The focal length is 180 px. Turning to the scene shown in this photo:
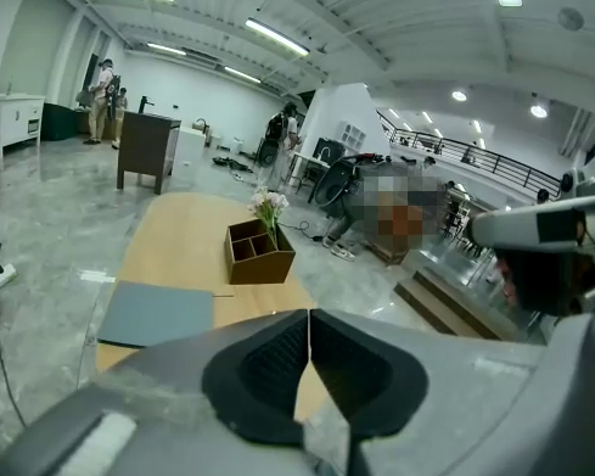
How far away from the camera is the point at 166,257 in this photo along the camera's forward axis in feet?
1.45

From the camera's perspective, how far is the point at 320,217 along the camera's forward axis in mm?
2684

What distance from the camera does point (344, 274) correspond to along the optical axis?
5.111 ft

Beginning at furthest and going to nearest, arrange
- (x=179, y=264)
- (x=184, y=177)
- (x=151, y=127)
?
1. (x=184, y=177)
2. (x=151, y=127)
3. (x=179, y=264)

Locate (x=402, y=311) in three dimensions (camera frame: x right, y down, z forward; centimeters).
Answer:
(84.3, 61.5, 135.0)

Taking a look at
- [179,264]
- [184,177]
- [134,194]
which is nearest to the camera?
[179,264]

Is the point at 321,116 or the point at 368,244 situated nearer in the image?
the point at 368,244

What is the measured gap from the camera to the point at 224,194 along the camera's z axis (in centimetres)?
215.5

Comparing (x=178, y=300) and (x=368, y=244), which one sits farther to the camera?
(x=368, y=244)

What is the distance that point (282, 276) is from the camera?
0.52 m

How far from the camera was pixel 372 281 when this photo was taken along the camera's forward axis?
160.4cm

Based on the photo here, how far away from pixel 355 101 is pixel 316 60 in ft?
4.73

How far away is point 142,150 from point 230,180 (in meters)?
1.51

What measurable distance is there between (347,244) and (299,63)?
3707mm

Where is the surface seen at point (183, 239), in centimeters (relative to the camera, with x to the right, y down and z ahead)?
(-36.3, 1.1, 53.5)

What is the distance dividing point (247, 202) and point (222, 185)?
1.890 feet

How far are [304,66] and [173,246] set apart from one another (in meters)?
4.23

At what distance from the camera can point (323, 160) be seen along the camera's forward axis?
3.38 m

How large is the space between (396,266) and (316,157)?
2.59 m

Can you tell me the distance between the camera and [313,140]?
3.66 metres

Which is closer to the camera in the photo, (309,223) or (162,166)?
(162,166)

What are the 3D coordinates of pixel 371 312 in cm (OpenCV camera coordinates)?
(52.3, 54.1, 123.4)

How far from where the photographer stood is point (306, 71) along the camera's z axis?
2879mm
